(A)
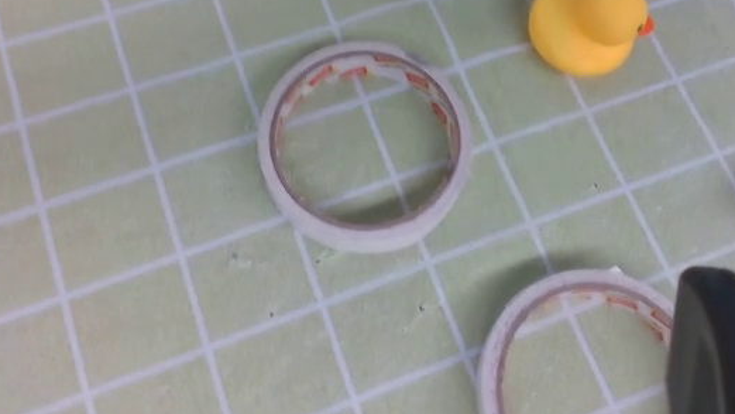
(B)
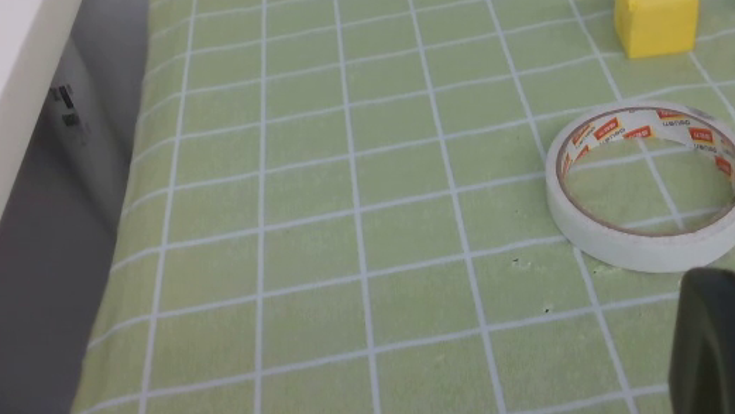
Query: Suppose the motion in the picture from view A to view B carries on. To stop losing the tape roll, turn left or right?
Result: Right.
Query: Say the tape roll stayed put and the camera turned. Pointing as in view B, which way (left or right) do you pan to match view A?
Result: Right.
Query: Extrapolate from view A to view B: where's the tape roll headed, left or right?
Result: Right.
